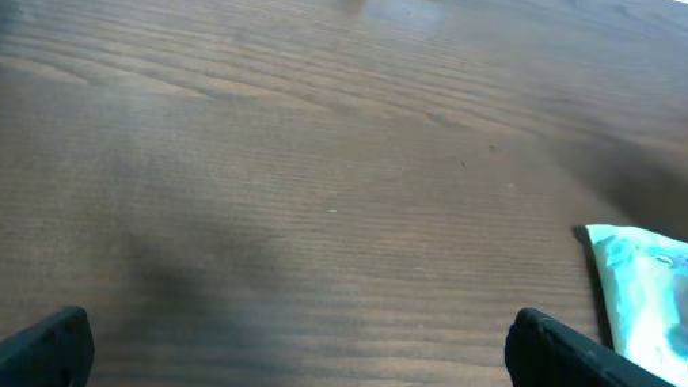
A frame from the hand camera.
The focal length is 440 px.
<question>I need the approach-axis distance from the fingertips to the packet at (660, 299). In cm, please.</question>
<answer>12.4 centimeters from the fingertips.</answer>
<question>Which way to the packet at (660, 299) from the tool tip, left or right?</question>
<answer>Right, as far as I can tell.</answer>
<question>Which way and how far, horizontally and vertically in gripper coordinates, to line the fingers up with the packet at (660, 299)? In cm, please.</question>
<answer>You'd move 21.0 centimeters to the right and 10.1 centimeters down.</answer>
